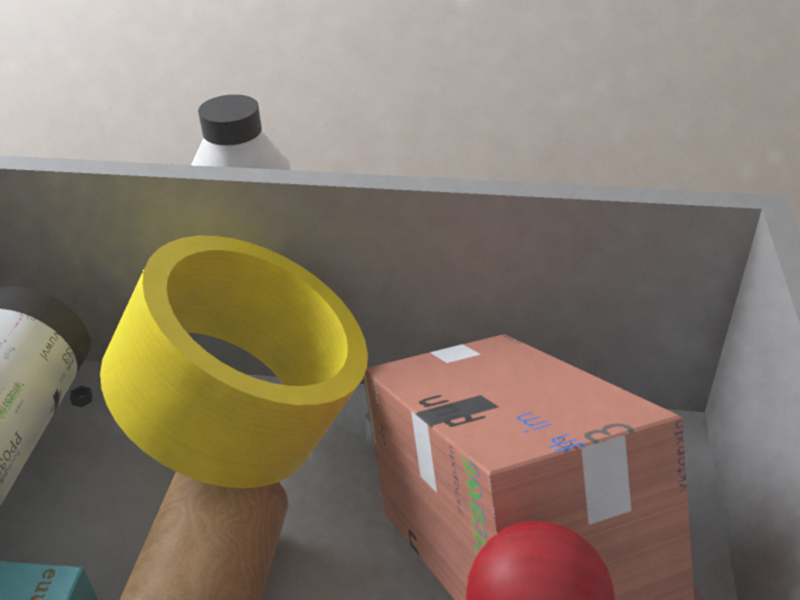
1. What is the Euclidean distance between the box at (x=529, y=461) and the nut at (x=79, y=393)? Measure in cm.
Around 27.3cm
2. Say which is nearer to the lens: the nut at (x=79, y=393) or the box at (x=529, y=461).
The box
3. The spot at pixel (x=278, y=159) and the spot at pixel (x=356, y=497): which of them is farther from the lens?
The spot at pixel (x=278, y=159)
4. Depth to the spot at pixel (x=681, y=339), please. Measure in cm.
Around 38.9cm
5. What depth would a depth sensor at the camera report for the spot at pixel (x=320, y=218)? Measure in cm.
Around 37.6cm
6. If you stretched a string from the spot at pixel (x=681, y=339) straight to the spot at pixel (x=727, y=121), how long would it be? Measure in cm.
Around 41.8cm
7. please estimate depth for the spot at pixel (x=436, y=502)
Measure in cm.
Around 29.7cm
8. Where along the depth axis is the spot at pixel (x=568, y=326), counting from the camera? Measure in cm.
Around 39.4cm
